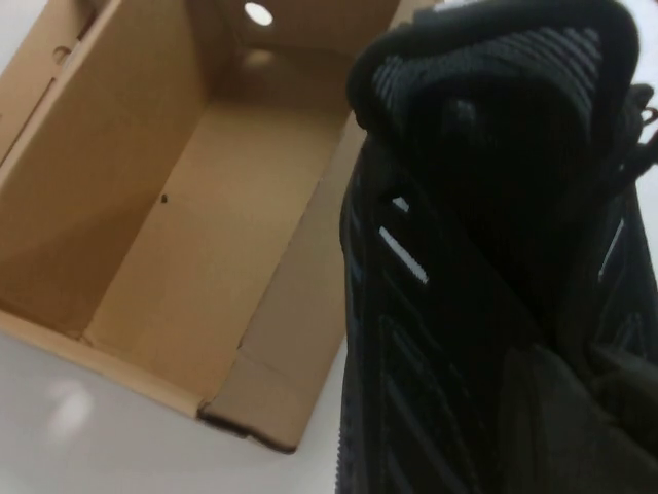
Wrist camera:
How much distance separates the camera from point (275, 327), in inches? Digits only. 13.0
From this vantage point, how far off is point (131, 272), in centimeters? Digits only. 50.6
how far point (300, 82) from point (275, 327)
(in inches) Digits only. 10.8
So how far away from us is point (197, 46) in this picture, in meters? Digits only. 0.531
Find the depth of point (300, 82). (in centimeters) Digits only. 53.1
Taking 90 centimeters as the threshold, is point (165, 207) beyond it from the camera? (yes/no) no
